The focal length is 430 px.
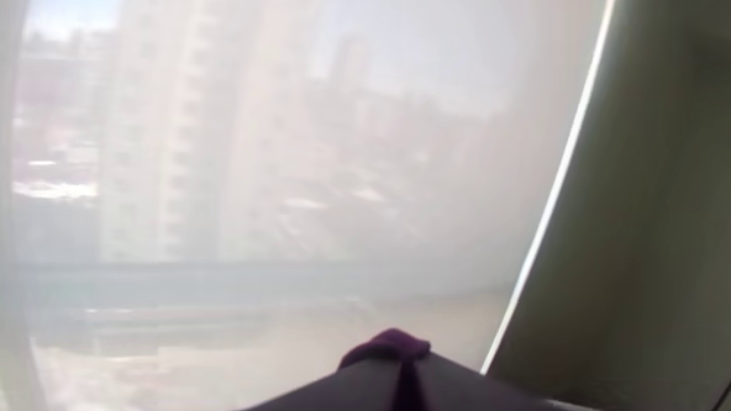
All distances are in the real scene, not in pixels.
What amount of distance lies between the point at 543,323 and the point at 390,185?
2.998 ft

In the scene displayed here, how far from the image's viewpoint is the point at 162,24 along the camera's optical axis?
53.4cm

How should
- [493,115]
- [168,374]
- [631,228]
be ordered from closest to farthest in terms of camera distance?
[168,374], [493,115], [631,228]

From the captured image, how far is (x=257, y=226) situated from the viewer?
745 millimetres

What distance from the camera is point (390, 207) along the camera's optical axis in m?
0.869

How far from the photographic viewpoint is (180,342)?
0.743 metres

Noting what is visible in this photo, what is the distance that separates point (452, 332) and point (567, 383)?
1110mm

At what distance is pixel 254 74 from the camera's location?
0.643 meters

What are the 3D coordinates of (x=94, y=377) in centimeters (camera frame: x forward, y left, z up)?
(66.1, 54.0, -31.4)

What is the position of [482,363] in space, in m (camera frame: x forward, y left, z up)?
(1.266, -0.372, -0.506)

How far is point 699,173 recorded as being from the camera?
4.733ft

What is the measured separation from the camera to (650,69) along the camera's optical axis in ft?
4.037

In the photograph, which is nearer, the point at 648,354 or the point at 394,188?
the point at 394,188

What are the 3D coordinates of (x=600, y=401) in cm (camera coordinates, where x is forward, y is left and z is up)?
(176.3, -119.2, -98.7)

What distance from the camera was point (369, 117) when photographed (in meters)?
0.773

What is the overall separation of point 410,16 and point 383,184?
0.331 meters

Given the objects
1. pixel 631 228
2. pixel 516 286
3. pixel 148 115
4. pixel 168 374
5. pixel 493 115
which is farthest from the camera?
pixel 631 228

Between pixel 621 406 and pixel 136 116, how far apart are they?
2244 millimetres

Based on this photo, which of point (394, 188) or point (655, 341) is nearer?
point (394, 188)

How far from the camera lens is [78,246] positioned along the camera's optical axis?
0.586 m

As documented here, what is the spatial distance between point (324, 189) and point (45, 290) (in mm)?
548

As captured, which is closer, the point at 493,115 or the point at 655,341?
the point at 493,115

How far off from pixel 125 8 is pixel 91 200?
0.971ft
